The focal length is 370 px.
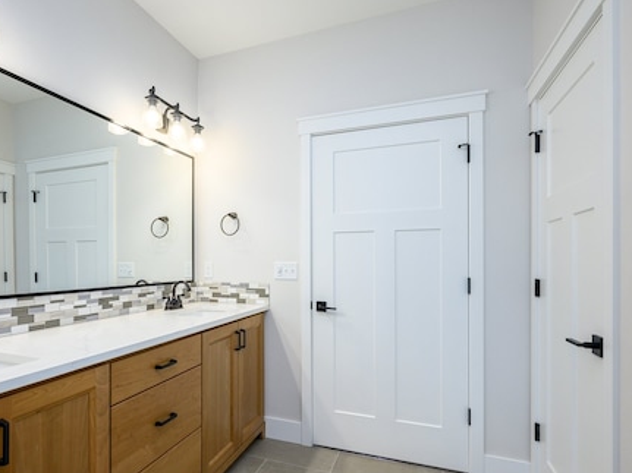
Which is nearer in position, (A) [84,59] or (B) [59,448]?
(B) [59,448]

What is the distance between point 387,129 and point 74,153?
71.3 inches

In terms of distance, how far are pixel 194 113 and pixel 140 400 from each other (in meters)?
2.18

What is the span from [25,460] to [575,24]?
2380 millimetres

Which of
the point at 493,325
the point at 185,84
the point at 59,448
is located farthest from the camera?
the point at 185,84

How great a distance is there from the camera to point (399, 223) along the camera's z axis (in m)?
2.37

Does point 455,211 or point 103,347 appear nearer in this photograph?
point 103,347

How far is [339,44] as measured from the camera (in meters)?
2.57

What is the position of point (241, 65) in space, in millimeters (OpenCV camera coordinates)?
(-578, -1259, 2742)

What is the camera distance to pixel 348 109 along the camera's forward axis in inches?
99.1

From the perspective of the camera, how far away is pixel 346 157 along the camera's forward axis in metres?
2.50

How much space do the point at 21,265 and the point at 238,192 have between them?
59.0 inches

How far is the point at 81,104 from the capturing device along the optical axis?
5.86ft

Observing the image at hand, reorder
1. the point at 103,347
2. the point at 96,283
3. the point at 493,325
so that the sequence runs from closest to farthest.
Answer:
the point at 103,347 → the point at 96,283 → the point at 493,325

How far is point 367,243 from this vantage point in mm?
2427

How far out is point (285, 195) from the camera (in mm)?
2578

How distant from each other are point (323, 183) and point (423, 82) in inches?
32.9

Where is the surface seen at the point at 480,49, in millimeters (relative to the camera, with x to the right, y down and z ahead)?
(910, -1071, 2366)

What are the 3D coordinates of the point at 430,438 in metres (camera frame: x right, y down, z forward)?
(0.66, 1.22, 2.26)

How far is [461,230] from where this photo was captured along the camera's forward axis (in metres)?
2.30

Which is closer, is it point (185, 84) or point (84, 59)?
point (84, 59)

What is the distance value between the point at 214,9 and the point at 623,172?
2.24 meters

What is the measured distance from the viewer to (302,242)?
8.22ft
